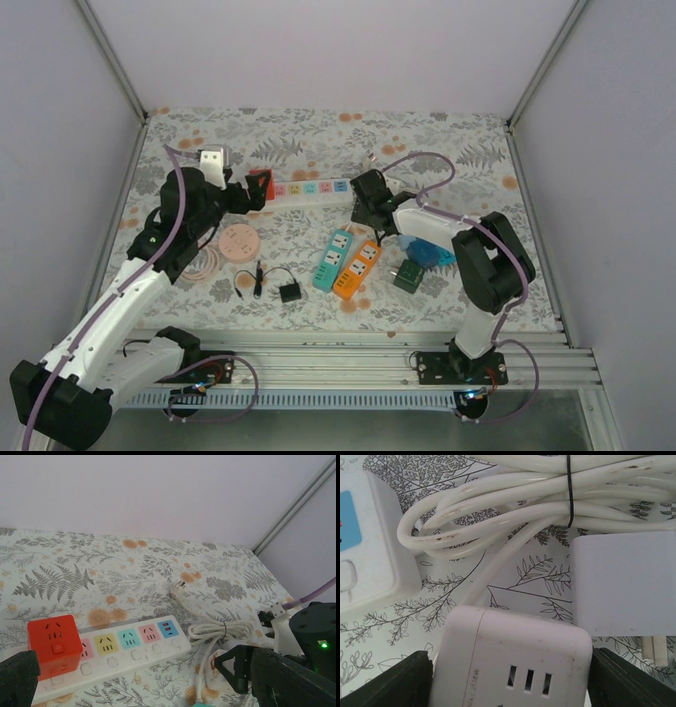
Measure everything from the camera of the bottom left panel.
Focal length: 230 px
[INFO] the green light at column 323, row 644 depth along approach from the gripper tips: 10.3 cm
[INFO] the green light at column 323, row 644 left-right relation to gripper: right
